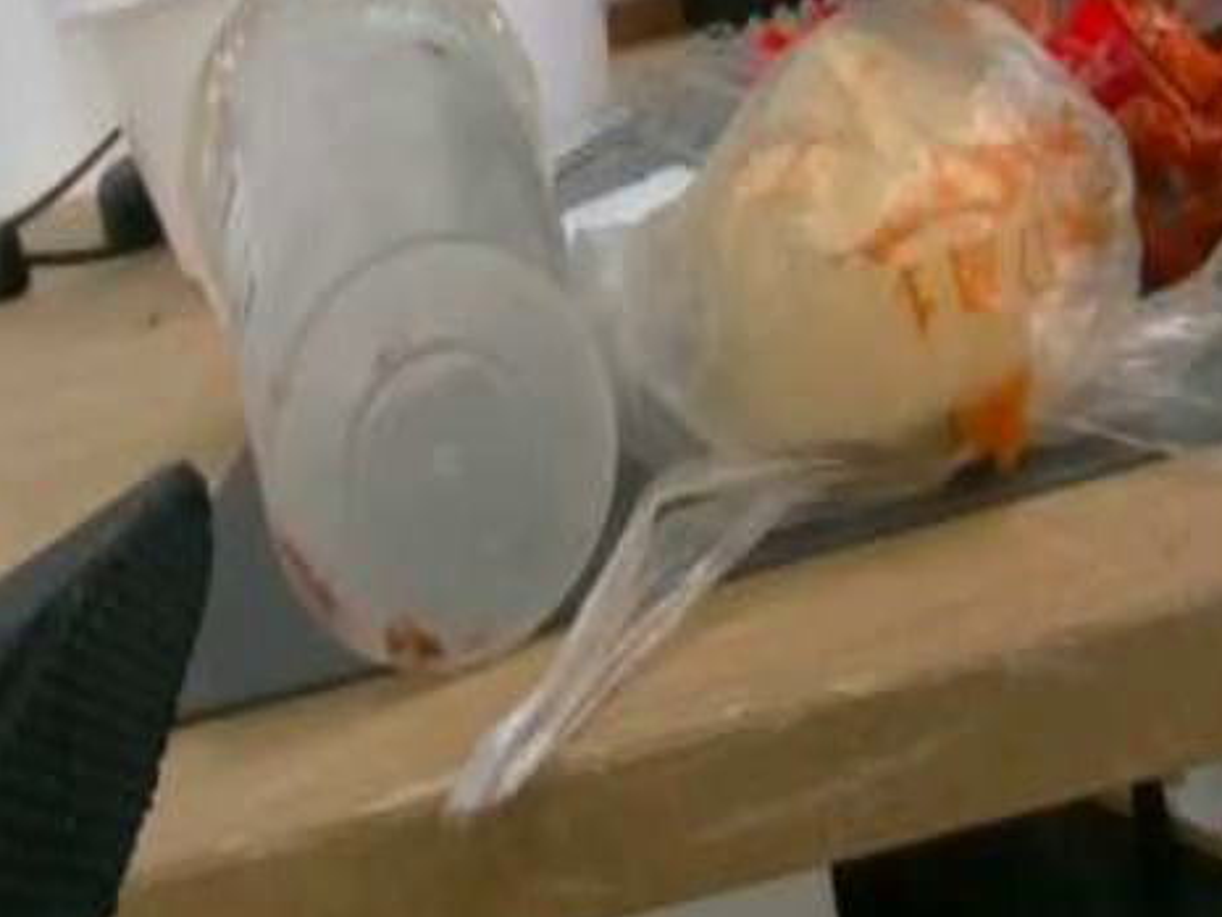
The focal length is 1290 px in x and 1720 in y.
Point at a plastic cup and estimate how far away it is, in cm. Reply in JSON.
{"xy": [427, 382], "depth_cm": 19.5}
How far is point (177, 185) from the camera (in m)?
0.465
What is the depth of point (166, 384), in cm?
40.4
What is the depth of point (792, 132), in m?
0.217
